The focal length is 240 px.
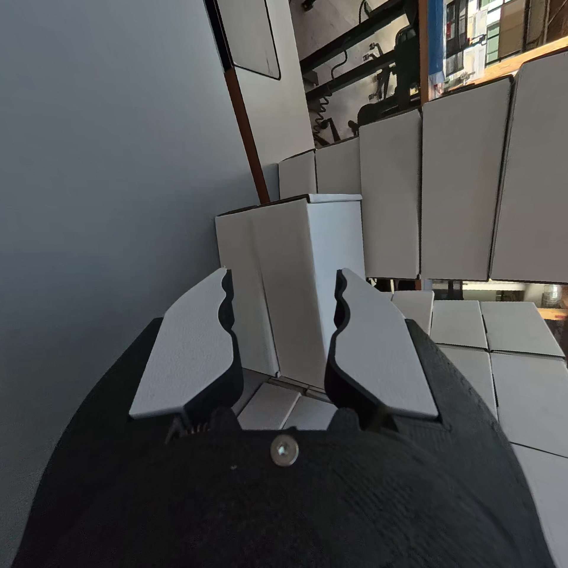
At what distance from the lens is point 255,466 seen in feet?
0.155

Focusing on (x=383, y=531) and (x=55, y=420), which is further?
(x=55, y=420)

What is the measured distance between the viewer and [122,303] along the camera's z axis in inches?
6.50

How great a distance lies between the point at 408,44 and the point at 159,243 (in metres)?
1.541

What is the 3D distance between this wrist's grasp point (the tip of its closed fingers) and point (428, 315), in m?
0.250

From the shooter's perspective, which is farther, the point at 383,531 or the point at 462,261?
the point at 462,261

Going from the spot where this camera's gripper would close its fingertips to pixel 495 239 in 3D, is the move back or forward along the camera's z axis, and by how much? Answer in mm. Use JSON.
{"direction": "forward", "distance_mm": 52}

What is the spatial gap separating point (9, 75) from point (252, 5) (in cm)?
27.1

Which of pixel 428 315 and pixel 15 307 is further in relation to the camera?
pixel 428 315

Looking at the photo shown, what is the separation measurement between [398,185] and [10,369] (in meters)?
0.303

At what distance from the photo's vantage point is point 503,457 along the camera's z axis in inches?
2.05

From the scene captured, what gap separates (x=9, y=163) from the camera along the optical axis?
0.122 m

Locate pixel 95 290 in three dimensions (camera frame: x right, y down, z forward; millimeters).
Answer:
(-120, 4, 153)

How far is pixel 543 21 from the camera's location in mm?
4327

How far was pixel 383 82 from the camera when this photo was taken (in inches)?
119.61

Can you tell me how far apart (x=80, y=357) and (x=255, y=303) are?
123 mm

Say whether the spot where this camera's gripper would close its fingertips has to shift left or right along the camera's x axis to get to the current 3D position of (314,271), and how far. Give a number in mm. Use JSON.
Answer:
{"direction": "right", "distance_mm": 22}

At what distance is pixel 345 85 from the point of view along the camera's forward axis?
59.61 inches

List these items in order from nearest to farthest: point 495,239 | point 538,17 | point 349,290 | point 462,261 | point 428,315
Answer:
point 349,290 < point 495,239 < point 462,261 < point 428,315 < point 538,17

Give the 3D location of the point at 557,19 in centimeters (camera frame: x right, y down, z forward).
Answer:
(505.1, -489.3, 440.1)

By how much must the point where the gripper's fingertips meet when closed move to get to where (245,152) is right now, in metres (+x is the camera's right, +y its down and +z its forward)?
(-0.045, -0.145, 0.133)

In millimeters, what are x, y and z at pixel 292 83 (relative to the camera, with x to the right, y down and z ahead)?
(12, -281, 335)

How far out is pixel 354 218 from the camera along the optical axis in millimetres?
228

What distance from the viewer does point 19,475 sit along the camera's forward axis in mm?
126

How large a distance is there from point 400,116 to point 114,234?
254 millimetres

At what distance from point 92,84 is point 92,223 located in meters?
0.087

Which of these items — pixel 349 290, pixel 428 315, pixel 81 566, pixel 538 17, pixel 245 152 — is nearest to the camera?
pixel 81 566
